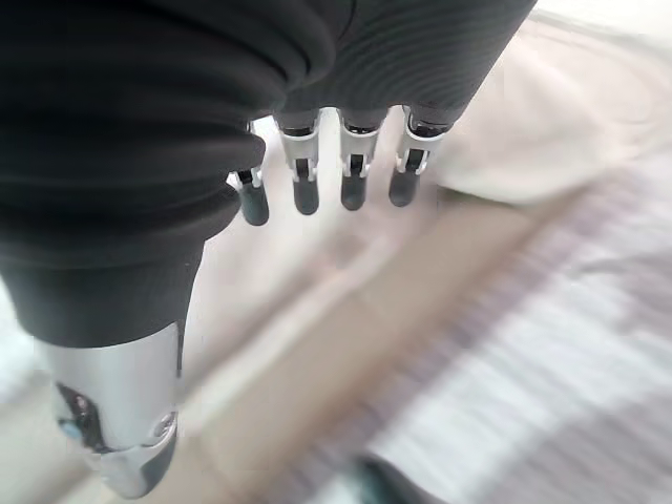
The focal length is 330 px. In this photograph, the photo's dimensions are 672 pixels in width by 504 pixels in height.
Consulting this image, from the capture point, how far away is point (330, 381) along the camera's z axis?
1.120 ft

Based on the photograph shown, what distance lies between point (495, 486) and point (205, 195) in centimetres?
57.1

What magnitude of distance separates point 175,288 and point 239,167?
28 mm

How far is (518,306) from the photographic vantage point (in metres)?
0.57

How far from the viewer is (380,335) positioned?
0.35 meters

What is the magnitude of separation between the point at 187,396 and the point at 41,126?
0.33 m

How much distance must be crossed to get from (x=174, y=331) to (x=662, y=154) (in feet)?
3.16

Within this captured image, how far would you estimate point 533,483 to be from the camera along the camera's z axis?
44.8 cm

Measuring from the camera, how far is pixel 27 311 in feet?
0.17

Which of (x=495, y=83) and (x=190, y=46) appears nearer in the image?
(x=190, y=46)

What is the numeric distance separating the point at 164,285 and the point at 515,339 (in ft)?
2.01

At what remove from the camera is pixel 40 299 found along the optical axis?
0.05m

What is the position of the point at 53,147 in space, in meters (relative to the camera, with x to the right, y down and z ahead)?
(-0.036, -0.016, 0.043)

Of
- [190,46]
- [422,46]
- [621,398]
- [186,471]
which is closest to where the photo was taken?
[190,46]

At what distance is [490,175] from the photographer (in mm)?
373

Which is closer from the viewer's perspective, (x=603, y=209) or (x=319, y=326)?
(x=319, y=326)

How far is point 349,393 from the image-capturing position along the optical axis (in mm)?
351

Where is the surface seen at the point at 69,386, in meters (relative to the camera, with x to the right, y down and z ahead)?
(-0.046, 0.022, 0.060)

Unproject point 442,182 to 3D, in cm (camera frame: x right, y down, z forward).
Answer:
(13.9, -9.9, 37.8)

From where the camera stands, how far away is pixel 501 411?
50.2cm

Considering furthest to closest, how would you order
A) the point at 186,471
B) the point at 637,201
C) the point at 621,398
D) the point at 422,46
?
the point at 637,201
the point at 621,398
the point at 186,471
the point at 422,46

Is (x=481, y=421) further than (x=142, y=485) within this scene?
Yes

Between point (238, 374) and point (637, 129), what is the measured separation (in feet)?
3.09
